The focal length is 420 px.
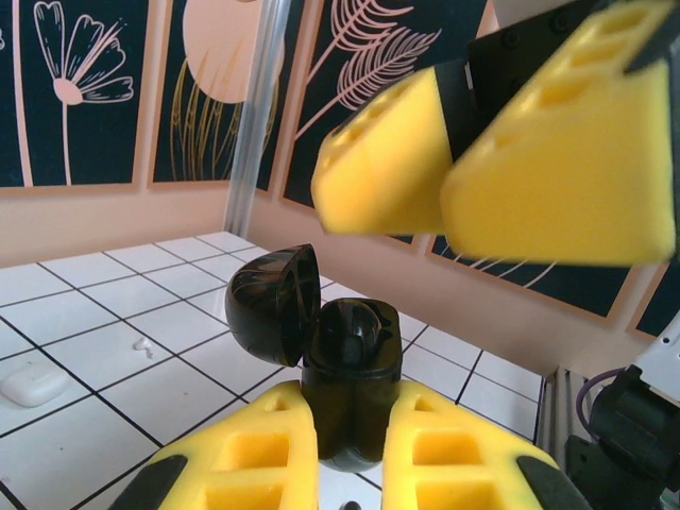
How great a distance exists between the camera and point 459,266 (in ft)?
2.558

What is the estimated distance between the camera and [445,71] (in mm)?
135

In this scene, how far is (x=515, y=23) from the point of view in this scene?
0.430 ft

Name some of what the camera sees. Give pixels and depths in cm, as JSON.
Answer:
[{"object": "tiny white earbud", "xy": [138, 343], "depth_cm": 49.4}, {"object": "white closed case", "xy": [32, 385], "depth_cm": 37.5}, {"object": "black charging case", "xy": [351, 372], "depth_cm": 7.7}]

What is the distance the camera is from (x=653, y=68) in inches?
2.57

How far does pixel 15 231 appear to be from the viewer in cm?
58.6

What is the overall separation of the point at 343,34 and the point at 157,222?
0.508m

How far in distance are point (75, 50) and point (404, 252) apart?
61.6cm

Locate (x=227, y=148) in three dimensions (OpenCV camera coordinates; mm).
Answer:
(-236, -234, 900)

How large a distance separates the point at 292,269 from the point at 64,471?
1.169 ft

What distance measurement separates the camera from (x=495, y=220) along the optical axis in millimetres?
75

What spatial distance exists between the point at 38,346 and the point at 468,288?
0.655 metres

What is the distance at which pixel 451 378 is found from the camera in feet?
1.976

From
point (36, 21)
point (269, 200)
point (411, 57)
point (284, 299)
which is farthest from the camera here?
point (269, 200)

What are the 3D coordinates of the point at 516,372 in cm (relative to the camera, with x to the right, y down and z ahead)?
(28.7, 18.4, 67.0)

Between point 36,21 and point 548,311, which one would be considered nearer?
point 36,21

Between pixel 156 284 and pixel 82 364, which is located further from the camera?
pixel 156 284

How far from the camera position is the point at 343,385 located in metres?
0.077
